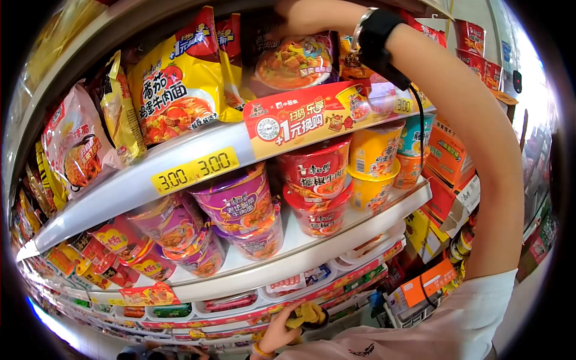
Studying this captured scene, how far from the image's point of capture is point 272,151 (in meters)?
0.191

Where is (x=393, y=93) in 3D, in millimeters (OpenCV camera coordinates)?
(157, -117, 208)

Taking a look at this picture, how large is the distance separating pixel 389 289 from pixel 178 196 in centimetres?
146.9

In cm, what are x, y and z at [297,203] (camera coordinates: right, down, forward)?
(2.6, 4.9, 32.2)

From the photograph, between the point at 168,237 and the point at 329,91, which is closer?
the point at 329,91

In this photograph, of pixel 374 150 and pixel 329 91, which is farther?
pixel 374 150

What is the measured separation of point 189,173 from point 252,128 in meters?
0.081

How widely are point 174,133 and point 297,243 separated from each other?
307 mm

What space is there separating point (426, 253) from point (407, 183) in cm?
61.4

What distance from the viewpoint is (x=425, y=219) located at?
684mm

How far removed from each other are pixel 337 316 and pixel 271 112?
1.401 metres

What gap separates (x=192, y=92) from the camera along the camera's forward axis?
16.6 centimetres

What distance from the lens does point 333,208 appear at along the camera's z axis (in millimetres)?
296

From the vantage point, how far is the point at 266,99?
0.178 meters

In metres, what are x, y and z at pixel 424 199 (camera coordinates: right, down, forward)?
(0.397, 0.065, 0.401)

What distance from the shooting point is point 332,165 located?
0.837ft

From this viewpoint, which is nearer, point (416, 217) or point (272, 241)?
point (272, 241)

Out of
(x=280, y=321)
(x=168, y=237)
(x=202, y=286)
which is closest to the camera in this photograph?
(x=168, y=237)

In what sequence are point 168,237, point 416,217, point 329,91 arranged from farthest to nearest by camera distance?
point 416,217
point 168,237
point 329,91

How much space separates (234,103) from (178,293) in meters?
0.413

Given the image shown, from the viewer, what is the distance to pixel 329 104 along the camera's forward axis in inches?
7.57

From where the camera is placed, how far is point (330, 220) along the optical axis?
319mm

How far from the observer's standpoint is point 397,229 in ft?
1.610
